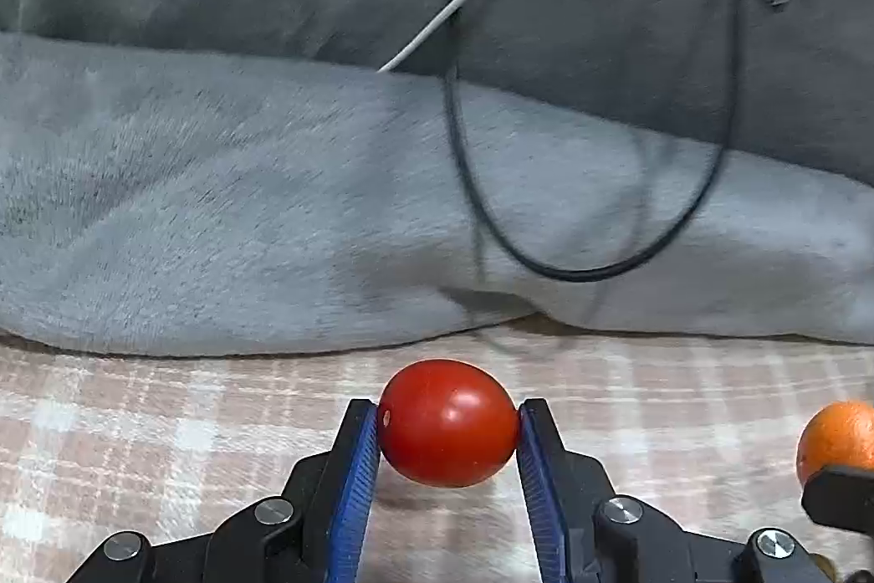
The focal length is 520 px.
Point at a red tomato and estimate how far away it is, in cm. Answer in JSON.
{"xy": [447, 418], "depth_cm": 10.6}
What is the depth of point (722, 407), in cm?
18.9
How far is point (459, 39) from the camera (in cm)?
16.2
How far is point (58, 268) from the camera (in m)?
0.13
